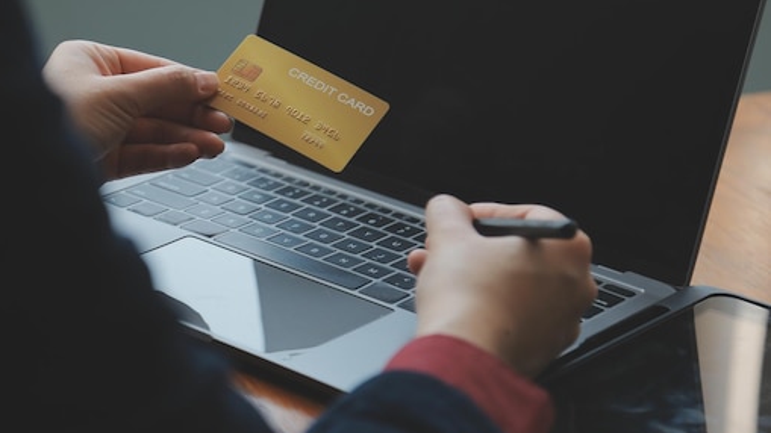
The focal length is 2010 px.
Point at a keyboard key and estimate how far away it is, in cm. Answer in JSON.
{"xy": [293, 259], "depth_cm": 107.9}
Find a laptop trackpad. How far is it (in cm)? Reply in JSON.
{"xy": [252, 299], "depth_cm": 103.5}
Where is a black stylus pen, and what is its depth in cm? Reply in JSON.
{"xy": [524, 227], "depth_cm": 90.8}
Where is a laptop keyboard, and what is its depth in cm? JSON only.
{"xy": [296, 227], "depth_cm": 112.1}
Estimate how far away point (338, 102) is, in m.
1.101
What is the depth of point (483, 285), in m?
0.885
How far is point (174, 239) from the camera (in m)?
1.101
